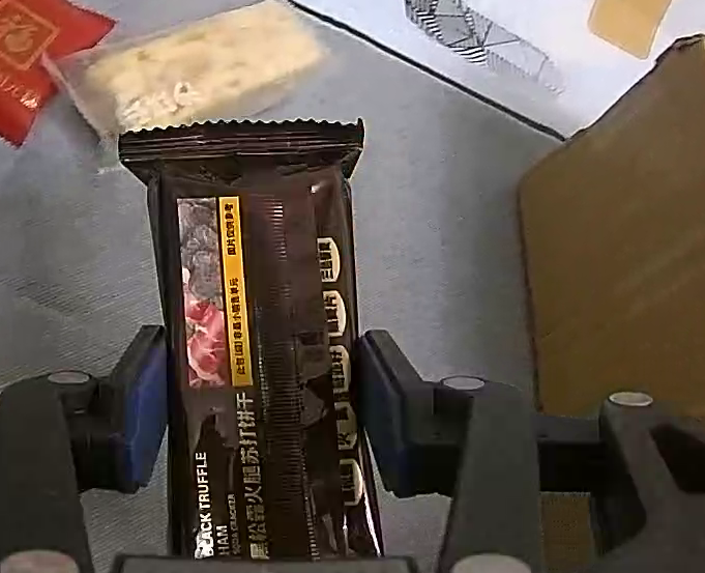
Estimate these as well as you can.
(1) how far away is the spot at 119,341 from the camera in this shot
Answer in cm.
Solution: 25.2 cm
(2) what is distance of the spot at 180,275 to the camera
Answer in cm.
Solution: 14.6 cm
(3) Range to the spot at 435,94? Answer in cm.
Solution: 40.5 cm
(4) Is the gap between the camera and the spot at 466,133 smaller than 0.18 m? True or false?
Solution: false
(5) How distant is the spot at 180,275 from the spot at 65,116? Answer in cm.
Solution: 16.7 cm
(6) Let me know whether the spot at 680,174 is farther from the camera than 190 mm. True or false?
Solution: true
